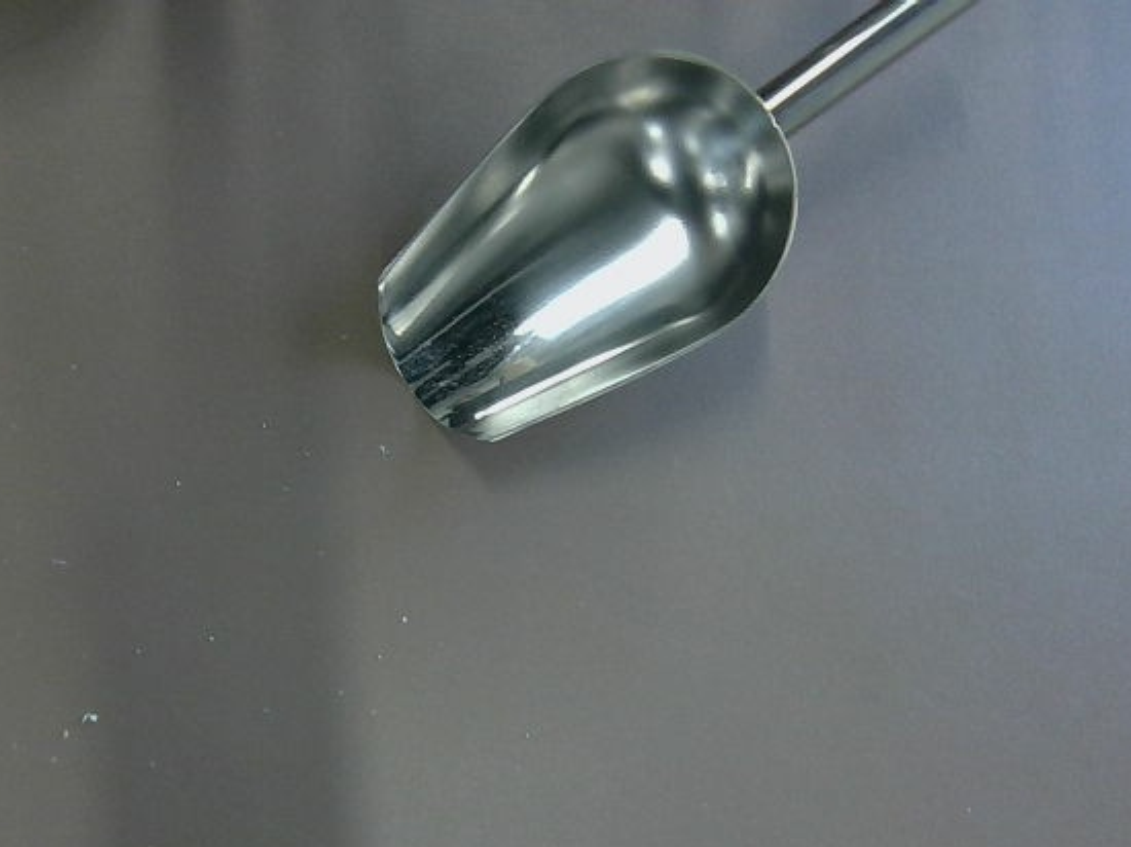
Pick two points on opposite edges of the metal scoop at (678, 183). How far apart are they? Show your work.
Actual size ≈ 9.2 cm
Edge pixels: (573, 78), (771, 276)
Apparent size = √((771 − 573)² + (276 − 78)²) = 280 px
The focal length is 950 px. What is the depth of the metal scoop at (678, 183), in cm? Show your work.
Distance from the camera = focal length × actual size ÷ apparent size = 950 × 9.2 ÷ 280 = 31.2 cm
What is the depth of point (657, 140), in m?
0.321
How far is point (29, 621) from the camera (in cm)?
34.8
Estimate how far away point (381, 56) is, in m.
0.351
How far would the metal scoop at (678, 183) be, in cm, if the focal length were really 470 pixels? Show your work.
Distance from the camera = focal length × actual size ÷ apparent size = 470 × 9.2 ÷ 280 = 15.4 cm
